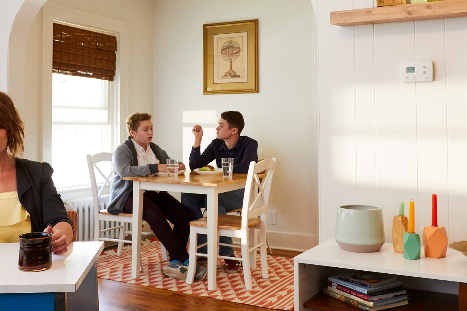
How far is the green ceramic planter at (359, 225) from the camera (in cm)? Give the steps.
Edges: (335, 228), (383, 228)
Real span ~ 16.3 cm
Apparent span = 383 - 335 = 48 px
Focal length ~ 520 px
Distance from the camera = focal length * real span / apparent span = 520 * 16.3 / 48 = 176.6 cm
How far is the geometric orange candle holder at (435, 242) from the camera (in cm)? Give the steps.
Edges: (435, 226), (435, 258)
Real span ~ 10.3 cm
Apparent span = 258 - 226 = 32 px
Distance from the camera = focal length * real span / apparent span = 520 * 10.3 / 32 = 167.4 cm
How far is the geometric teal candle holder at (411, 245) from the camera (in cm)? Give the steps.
Edges: (412, 232), (411, 259)
Real span ~ 8.6 cm
Apparent span = sqrt((412 - 411)**2 + (259 - 232)**2) = 27 px
Distance from the camera = focal length * real span / apparent span = 520 * 8.6 / 27 = 165.6 cm
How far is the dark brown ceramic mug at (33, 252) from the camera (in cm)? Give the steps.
Edges: (35, 232), (35, 271)
Real span ~ 8.7 cm
Apparent span = 271 - 232 = 39 px
Distance from the camera = focal length * real span / apparent span = 520 * 8.7 / 39 = 116.0 cm
